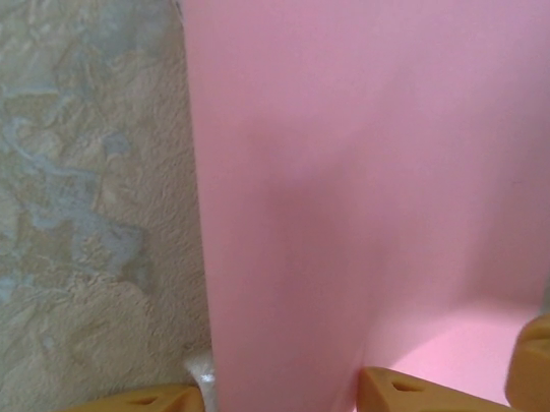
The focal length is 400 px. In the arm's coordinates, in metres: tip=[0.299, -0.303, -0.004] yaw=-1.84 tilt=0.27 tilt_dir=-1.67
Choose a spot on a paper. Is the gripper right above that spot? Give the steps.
Paper: at (381, 153)
Spot straight below the gripper: (268, 386)
Gap right in the picture: about 0.021 m
Gap up in the picture: about 0.055 m
Picture right, in the arm's axes = (cos(yaw), sin(yaw)) = (cos(-1.84), sin(-1.84)) = (-0.266, -0.964)
Picture up, in the arm's axes = (-sin(yaw), cos(yaw)) = (0.964, -0.266)
Move = gap right * picture right + gap up * picture up = 0.021 * (-0.266, -0.964) + 0.055 * (0.964, -0.266) = (0.047, -0.035) m
Goal = tip + move = (0.299, -0.303) + (0.047, -0.035) = (0.346, -0.338) m
Length of the move = sqrt(0.047^2 + (-0.035)^2) = 0.059 m
Lined up (within 0.02 m)? 0.059 >= 0.02, so no
